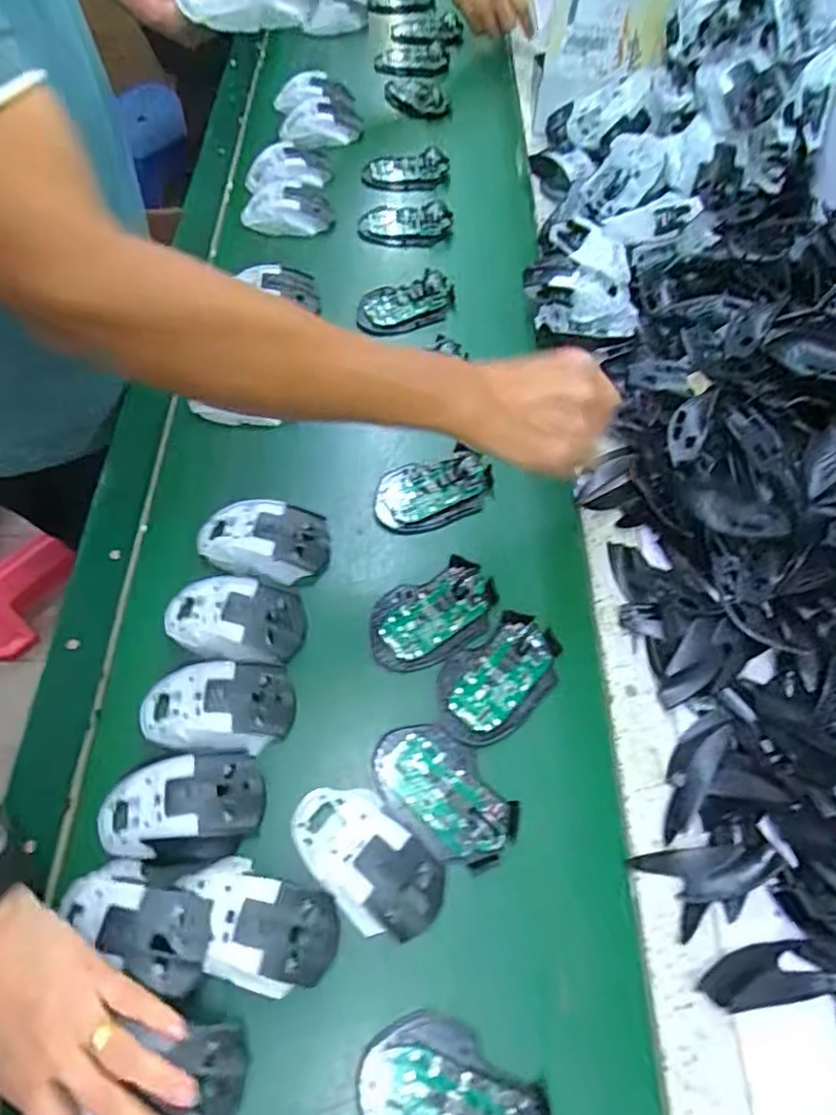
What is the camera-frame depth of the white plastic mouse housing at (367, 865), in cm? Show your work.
Opposite edges: (309, 792), (427, 929)
Actual size parallel to the image plane ≈ 12.4 cm
Size in the image = sqrt((427 - 309)^2 + (929 - 792)^2) = 181 px
Focal length ≈ 640 px
Depth = focal length * actual size / size in the image = 640 * 12.4 / 181 = 43.8 cm
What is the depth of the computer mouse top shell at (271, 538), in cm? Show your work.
Opposite edges: (200, 528), (330, 560)
Actual size parallel to the image plane ≈ 11.6 cm
Size in the image = sqrt((330 - 200)^2 + (560 - 528)^2) = 134 px
Depth = focal length * actual size / size in the image = 640 * 11.6 / 134 = 55.4 cm
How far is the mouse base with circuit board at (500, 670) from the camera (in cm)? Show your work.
Opposite edges: (447, 726), (552, 633)
Actual size parallel to the image plane ≈ 11.2 cm
Size in the image = sqrt((552 - 447)^2 + (726 - 633)^2) = 140 px
Depth = focal length * actual size / size in the image = 640 * 11.2 / 140 = 51.2 cm
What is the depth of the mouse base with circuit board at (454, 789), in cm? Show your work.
Opposite edges: (386, 733), (500, 857)
Actual size parallel to the image plane ≈ 12.2 cm
Size in the image = sqrt((500 - 386)^2 + (857 - 733)^2) = 168 px
Depth = focal length * actual size / size in the image = 640 * 12.2 / 168 = 46.5 cm
